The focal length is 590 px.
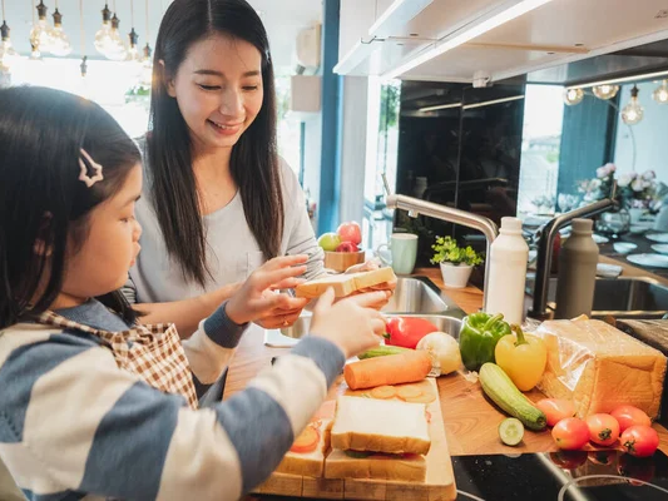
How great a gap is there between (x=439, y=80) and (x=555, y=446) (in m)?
1.71

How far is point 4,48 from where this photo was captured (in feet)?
11.1

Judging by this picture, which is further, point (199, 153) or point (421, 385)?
point (199, 153)

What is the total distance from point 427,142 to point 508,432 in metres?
1.62

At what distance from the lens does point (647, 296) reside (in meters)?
2.05

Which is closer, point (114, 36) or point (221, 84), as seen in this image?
point (221, 84)

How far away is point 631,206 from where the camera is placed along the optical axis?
2299mm

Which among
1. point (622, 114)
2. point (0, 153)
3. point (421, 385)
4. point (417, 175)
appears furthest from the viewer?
point (417, 175)

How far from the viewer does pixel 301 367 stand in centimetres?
69

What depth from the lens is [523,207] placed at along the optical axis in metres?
2.50

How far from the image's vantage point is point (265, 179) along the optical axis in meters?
1.45

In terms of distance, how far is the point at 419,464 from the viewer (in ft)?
2.83

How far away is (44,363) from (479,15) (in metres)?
0.92

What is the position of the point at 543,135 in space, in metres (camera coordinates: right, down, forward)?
(0.85, -0.47, 2.38)

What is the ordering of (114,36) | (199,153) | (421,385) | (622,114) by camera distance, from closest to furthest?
(421,385) → (199,153) → (622,114) → (114,36)

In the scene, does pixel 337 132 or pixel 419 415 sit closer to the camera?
pixel 419 415

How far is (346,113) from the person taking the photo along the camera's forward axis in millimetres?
3687

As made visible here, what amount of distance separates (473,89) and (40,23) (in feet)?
7.44

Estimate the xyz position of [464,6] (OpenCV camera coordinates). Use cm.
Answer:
(23, -43, 103)

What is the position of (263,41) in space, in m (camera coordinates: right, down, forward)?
(-0.16, -0.47, 1.31)

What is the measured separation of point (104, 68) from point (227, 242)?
708cm

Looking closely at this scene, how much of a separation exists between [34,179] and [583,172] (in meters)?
2.30

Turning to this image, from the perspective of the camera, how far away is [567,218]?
5.11 feet
